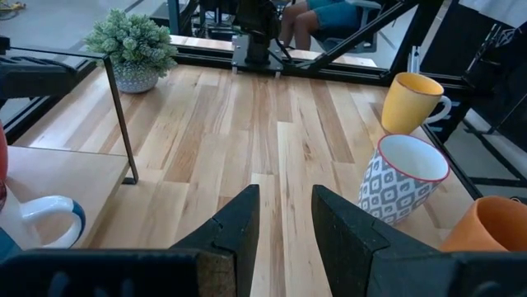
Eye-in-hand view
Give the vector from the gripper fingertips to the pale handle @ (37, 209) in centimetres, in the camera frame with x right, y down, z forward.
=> (-17.0, 2.2, 7.6)
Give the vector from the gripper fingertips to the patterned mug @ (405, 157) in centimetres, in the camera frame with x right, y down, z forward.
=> (17.8, -0.9, 24.7)
